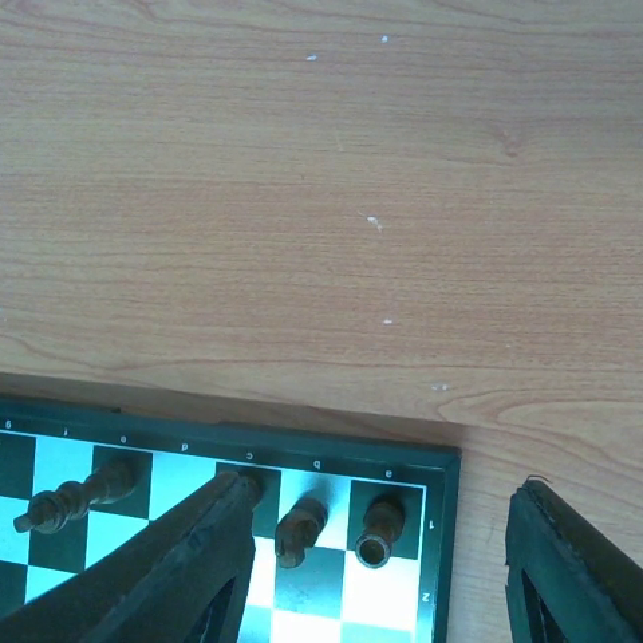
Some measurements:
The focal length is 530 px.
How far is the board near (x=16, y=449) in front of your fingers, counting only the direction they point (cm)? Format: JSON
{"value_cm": 12.8}
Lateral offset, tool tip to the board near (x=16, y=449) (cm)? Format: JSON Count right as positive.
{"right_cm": -18.1}
